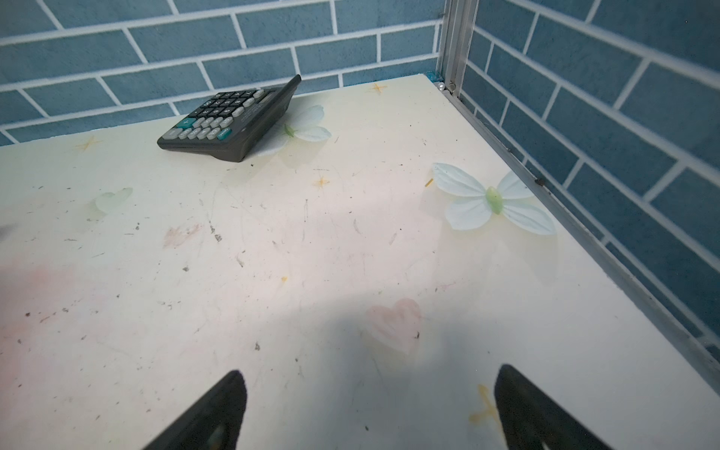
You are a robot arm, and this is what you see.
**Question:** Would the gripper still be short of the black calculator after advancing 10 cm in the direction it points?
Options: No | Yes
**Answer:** Yes

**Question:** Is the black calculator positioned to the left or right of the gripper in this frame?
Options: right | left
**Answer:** left

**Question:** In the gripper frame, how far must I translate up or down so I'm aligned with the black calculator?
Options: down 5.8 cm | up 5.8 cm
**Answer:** up 5.8 cm

